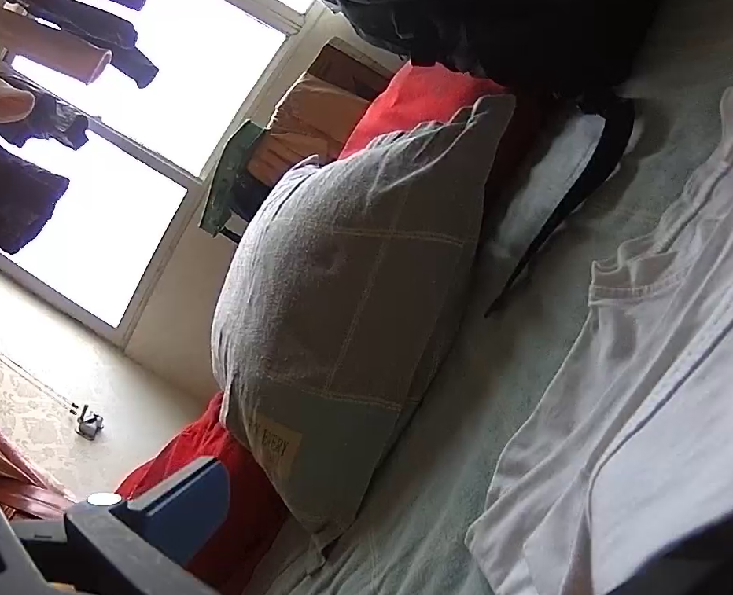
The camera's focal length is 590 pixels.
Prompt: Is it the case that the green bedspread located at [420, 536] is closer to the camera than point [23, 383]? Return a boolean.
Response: true

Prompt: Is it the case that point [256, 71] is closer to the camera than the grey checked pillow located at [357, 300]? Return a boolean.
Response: false

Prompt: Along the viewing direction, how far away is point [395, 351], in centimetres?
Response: about 51.1 cm

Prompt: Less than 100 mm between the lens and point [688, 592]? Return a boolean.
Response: true

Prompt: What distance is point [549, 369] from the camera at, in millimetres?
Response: about 344 mm

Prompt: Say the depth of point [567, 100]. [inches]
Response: about 21.8 in

